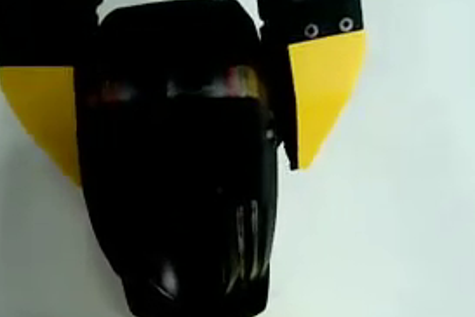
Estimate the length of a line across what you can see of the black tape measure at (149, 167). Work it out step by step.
Actual size ~ 4.4 cm
Edges: (81, 173), (275, 158)
Size in the image = sqrt((275 - 81)**2 + (173 - 158)**2) = 195 px
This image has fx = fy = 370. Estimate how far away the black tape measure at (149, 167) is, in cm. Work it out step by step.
Depth = focal length * actual size / size in the image = 370 * 4.4 / 195 = 8.3 cm
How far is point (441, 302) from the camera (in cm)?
11.8
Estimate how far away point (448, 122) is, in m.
0.15
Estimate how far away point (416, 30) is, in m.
0.18
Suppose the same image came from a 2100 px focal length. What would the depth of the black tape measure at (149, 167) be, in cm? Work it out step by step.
Depth = focal length * actual size / size in the image = 2100 * 4.4 / 195 = 47.4 cm
